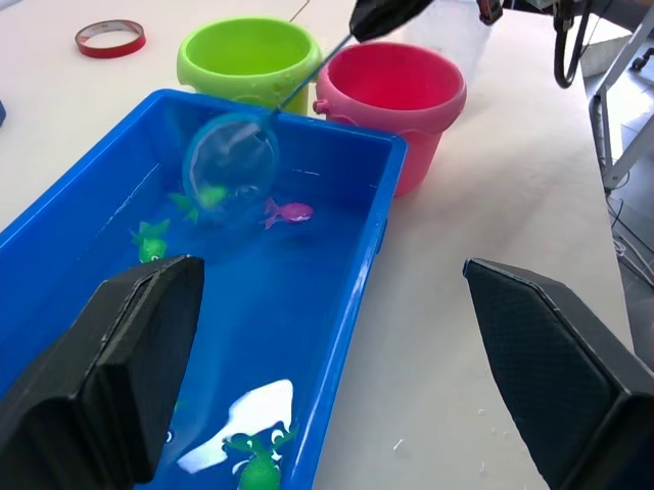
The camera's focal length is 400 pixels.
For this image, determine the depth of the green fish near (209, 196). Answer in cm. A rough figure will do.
around 25 centimeters
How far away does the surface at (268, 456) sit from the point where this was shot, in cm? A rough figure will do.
around 18 centimeters
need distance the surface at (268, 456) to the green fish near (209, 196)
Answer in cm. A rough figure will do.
around 15 centimeters
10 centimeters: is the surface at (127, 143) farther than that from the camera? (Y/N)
Y
